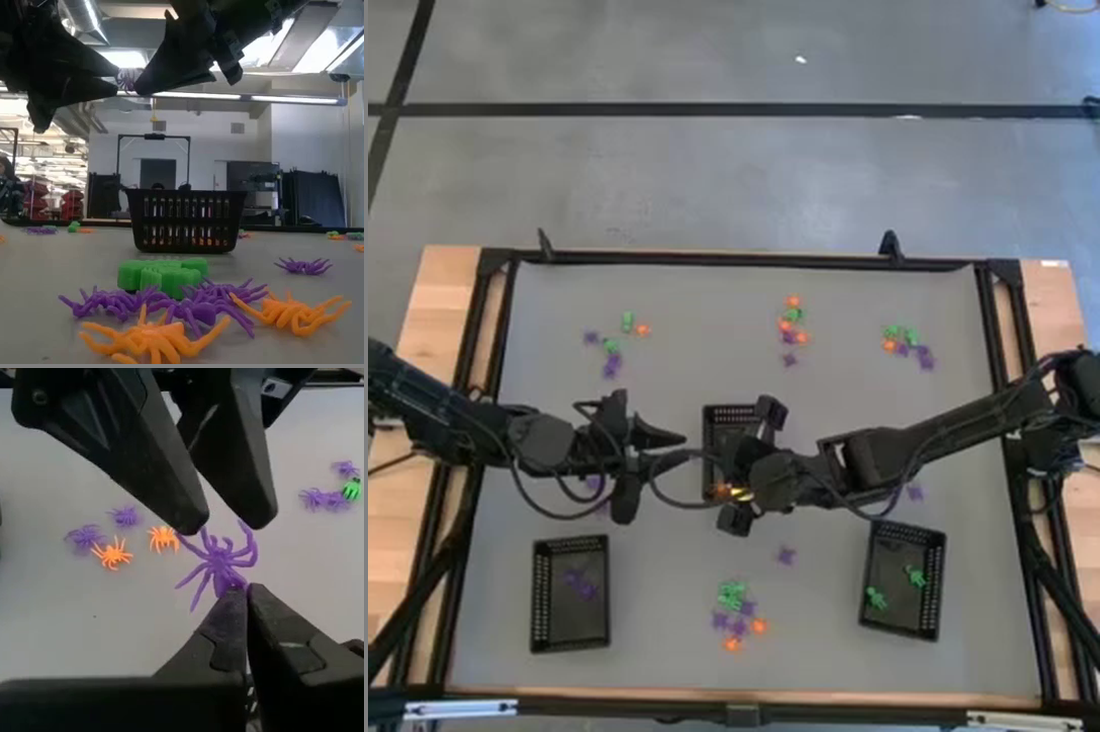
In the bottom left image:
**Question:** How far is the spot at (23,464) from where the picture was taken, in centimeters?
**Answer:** about 35 centimeters

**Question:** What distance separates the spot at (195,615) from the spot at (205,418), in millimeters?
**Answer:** about 153 millimeters

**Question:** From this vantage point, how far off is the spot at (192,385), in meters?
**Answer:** about 0.16 meters

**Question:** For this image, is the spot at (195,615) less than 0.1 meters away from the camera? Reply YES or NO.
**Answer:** NO

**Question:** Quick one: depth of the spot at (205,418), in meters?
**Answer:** about 0.15 meters

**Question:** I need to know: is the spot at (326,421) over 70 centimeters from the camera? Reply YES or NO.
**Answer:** NO

